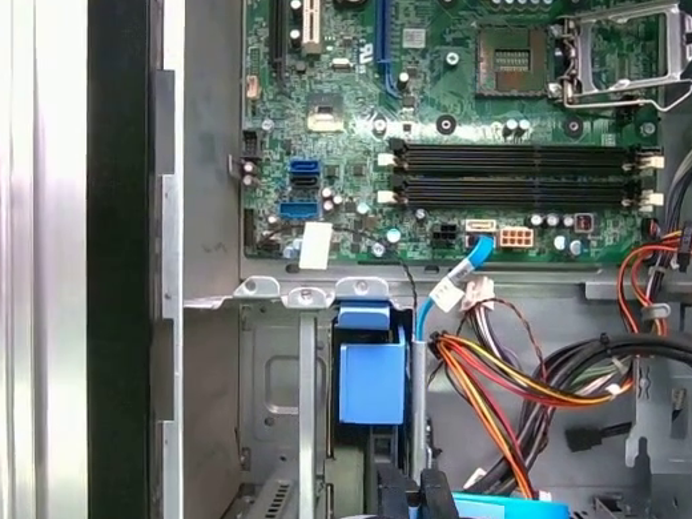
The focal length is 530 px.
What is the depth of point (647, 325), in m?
0.304
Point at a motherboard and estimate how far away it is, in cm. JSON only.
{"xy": [437, 105], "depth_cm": 31.5}
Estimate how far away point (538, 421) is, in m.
0.270
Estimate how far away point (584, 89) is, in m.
0.307
